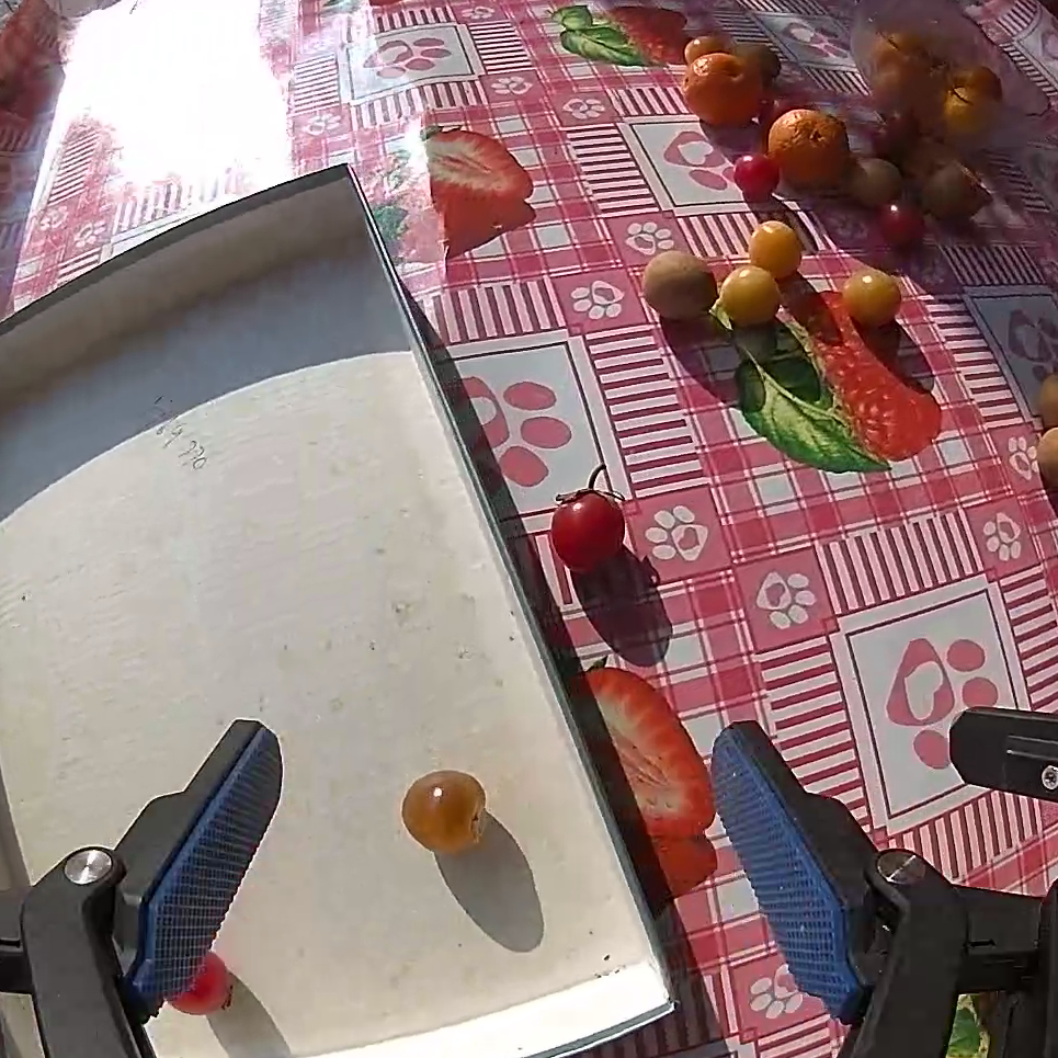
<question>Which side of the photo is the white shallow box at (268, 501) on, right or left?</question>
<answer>left</answer>
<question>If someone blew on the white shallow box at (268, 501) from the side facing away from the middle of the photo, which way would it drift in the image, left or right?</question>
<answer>right</answer>
